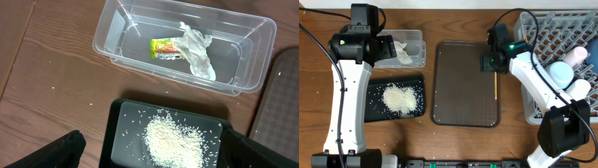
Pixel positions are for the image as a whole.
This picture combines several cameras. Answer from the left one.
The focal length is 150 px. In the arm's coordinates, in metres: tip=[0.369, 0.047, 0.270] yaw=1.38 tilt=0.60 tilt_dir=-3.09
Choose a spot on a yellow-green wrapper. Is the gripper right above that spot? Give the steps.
Yellow-green wrapper: pixel (163, 48)
Spot straight below the gripper: (168, 112)
Error right in the image ≈ -0.009 m
Error up in the image ≈ 0.149 m
Image right, in the arm's axes = (cos(yaw), sin(yaw)) = (cos(1.38), sin(1.38)) = (0.190, 0.982)
Image up, in the arm's axes = (-sin(yaw), cos(yaw)) = (-0.982, 0.190)
Move = error right · image right + error up · image up = -0.009 · (0.190, 0.982) + 0.149 · (-0.982, 0.190) = (-0.148, 0.019) m
Target = tip + move = (0.369, 0.047) + (-0.148, 0.019) = (0.221, 0.066) m
Length of the move = √((-0.148)² + 0.019²) = 0.149 m
Lined up (within 0.02 m)? 0.149 ≥ 0.02, so no
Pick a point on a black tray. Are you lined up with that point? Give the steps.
Black tray: pixel (116, 135)
Spot straight below the gripper: (168, 112)
Error right in the image ≈ -0.130 m
Error up in the image ≈ -0.062 m
Image right, in the arm's axes = (cos(yaw), sin(yaw)) = (cos(1.38), sin(1.38)) = (0.190, 0.982)
Image up, in the arm's axes = (-sin(yaw), cos(yaw)) = (-0.982, 0.190)
Move = error right · image right + error up · image up = -0.130 · (0.190, 0.982) + (-0.062) · (-0.982, 0.190) = (0.036, -0.139) m
Target = tip + move = (0.369, 0.047) + (0.036, -0.139) = (0.405, -0.092) m
Length of the move = √(0.036² + (-0.139)²) = 0.144 m
Lined up (within 0.02 m)? 0.144 ≥ 0.02, so no
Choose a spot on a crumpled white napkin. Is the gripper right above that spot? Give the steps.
Crumpled white napkin: pixel (198, 51)
Spot straight below the gripper: (168, 112)
Error right in the image ≈ 0.068 m
Error up in the image ≈ 0.130 m
Image right, in the arm's axes = (cos(yaw), sin(yaw)) = (cos(1.38), sin(1.38)) = (0.190, 0.982)
Image up, in the arm's axes = (-sin(yaw), cos(yaw)) = (-0.982, 0.190)
Move = error right · image right + error up · image up = 0.068 · (0.190, 0.982) + 0.130 · (-0.982, 0.190) = (-0.115, 0.091) m
Target = tip + move = (0.369, 0.047) + (-0.115, 0.091) = (0.254, 0.138) m
Length of the move = √((-0.115)² + 0.091²) = 0.147 m
Lined up (within 0.02 m)? 0.147 ≥ 0.02, so no
